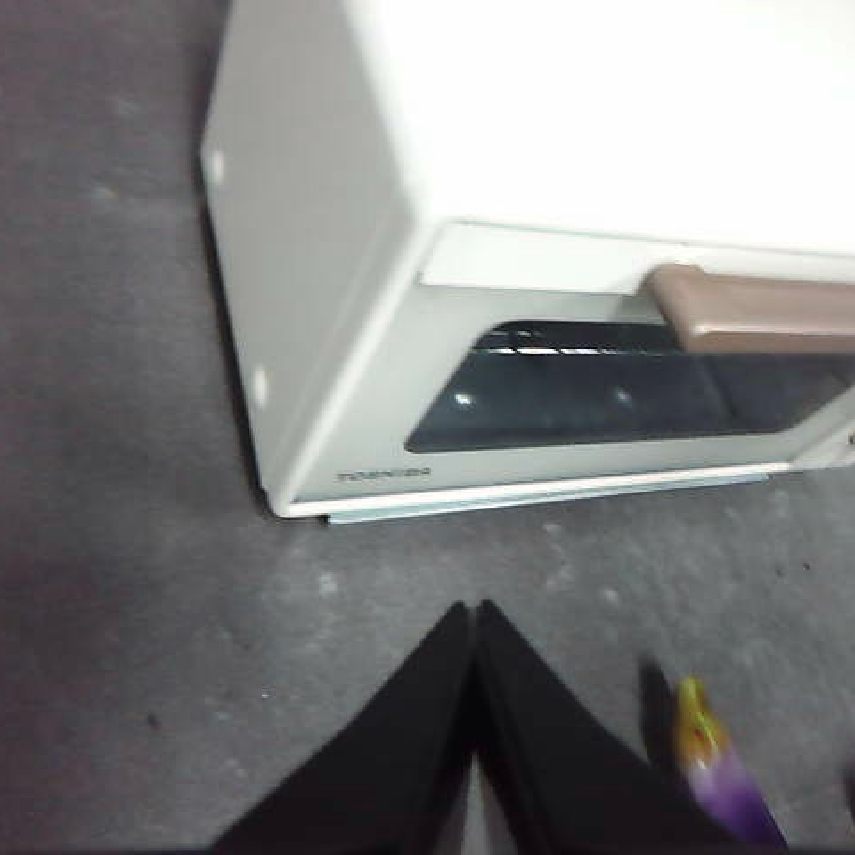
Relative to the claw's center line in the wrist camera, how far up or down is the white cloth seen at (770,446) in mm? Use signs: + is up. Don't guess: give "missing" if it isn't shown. missing
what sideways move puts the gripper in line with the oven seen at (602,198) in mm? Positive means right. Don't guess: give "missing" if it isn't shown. 34
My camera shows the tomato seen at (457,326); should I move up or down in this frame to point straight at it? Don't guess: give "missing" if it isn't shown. missing
